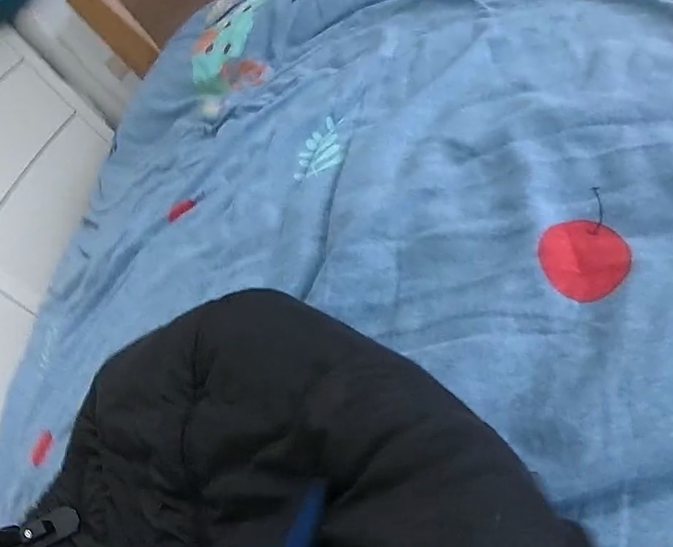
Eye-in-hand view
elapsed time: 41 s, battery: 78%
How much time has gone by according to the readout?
The elapsed time is 41 s.
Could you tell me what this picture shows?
A dark, puffy piece of fabric that looks like a garment lies on a blue bed cover printed with fruit and leaves, seen from above.
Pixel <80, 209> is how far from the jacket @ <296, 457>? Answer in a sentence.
The actual distance between the jacket @ <296, 457> and pixel <80, 209> is close to 1.309 m.
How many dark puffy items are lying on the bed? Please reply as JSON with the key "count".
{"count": 1}
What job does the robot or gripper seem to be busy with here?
Probably handling or folding a garment
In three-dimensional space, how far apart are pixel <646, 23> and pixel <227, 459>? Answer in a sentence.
As the crow flies, pixel <646, 23> to pixel <227, 459> is 0.381 m.
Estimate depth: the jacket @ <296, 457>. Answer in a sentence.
The image puts the jacket @ <296, 457> at a depth of 0.130 m.
